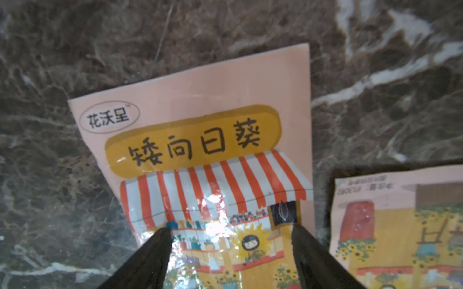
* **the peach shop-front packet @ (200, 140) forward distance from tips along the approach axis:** 1 cm
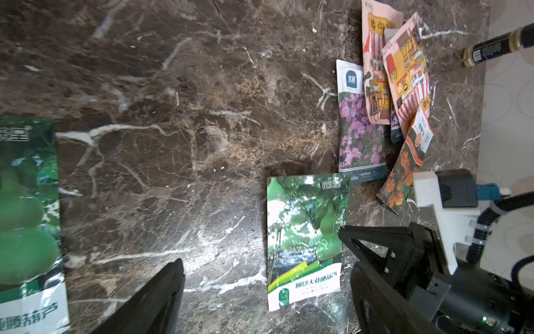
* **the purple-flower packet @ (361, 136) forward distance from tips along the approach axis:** 22 cm
